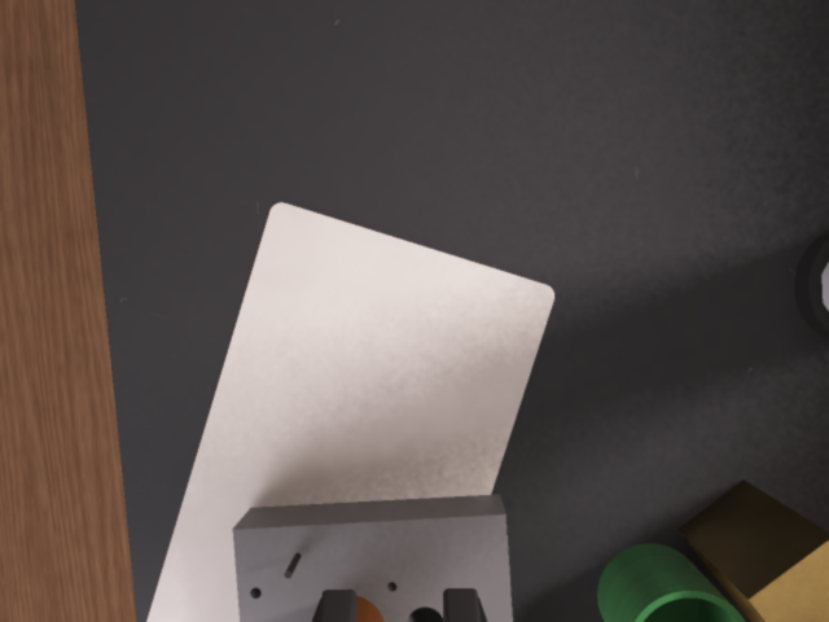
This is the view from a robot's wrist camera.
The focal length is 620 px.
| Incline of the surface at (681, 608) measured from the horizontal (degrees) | 0 |
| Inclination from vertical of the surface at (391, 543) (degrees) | 90 |
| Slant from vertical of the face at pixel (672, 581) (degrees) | 0 |
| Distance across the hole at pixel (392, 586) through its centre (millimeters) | 7 |
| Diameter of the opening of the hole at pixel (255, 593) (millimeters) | 8 |
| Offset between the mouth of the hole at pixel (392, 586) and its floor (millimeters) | 10 |
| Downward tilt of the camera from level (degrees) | 87 |
